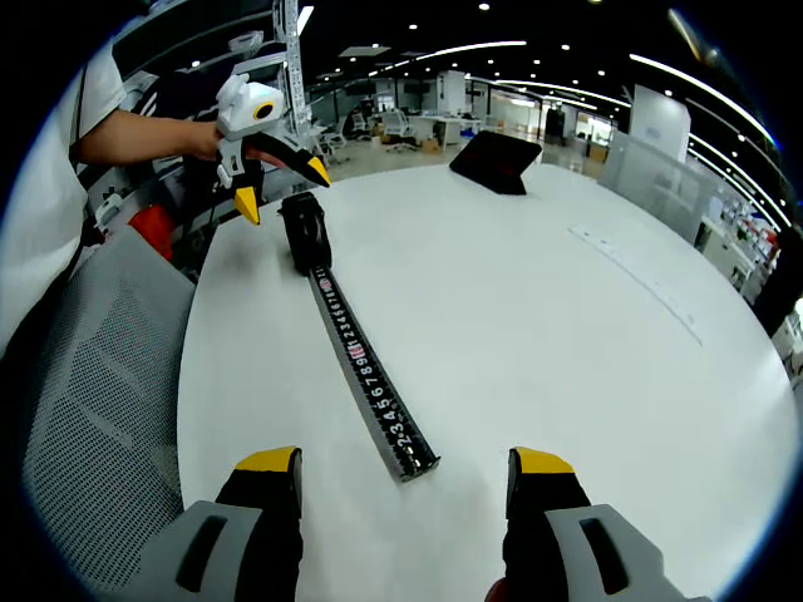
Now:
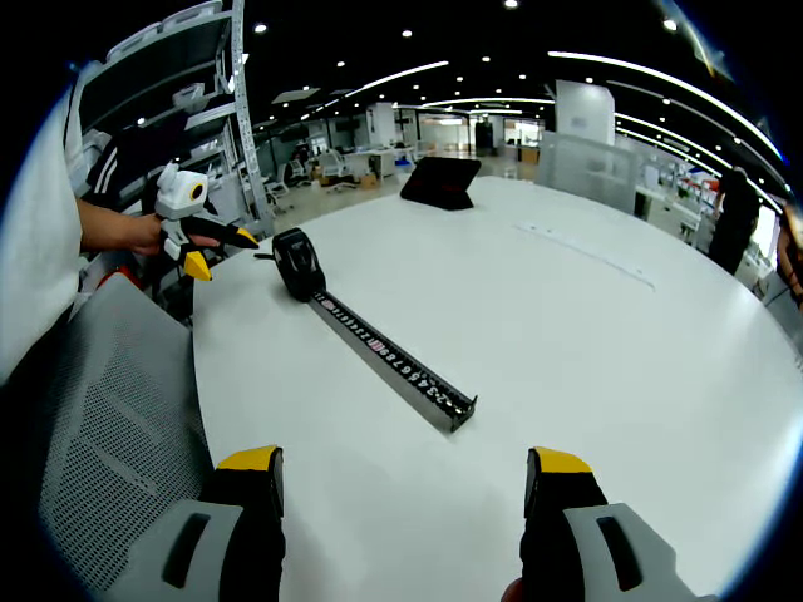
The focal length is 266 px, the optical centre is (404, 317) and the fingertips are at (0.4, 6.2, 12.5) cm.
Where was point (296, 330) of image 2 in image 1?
[289, 308]
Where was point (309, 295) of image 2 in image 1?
[310, 269]
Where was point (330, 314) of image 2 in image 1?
[323, 297]
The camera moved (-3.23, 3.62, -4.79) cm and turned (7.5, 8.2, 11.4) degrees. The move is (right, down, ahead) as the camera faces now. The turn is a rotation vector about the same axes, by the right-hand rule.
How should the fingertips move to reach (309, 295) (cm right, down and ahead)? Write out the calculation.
In image 1: (310, 269)
Lens distortion: small
Without the rotation = (310, 269) rotated by (-7.5, -8.2, -11.4) degrees = (261, 327)
Shift in x = 261 - 309 = -48 px
Pixels from centre = 261 - 404 = -143 px
Depth = (focal length * move right - pixels from centre * move ahead) / shift = (266 * (-3.23) - (-143) * (-4.79)) / (-48) = (-859.18 - 684.97) / (-48) = -1544.15 / (-48) = 32.2 cm
Right of the camera ~ -12.1 cm
Down from the camera ~ -2.9 cm
From the fingertips = (right, down, depth) - fingertips = (-12.1, -2.9, 32.2) - (0.4, 6.2, 12.5) = (-12.5, -9.1, 19.7) cm
Between the fingers? no
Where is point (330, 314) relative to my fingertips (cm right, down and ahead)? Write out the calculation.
In image 1: (323, 297)
Lens distortion: small
Without the rotation = (323, 297) rotated by (-7.5, -8.2, -11.4) degrees = (280, 353)
Shift in x = 280 - 330 = -50 px
Pixels from centre = 280 - 404 = -124 px
Depth = (focal length * move right - pixels from centre * move ahead) / shift = (266 * (-3.23) - (-124) * (-4.79)) / (-50) = (-859.18 - 593.96) / (-50) = -1453.14 / (-50) = 29.1 cm
Right of the camera ~ -8.3 cm
Down from the camera ~ -0.4 cm
From the fingertips = (right, down, depth) - fingertips = (-8.3, -0.4, 29.1) - (0.4, 6.2, 12.5) = (-8.7, -6.6, 16.6) cm
Between the fingers? no
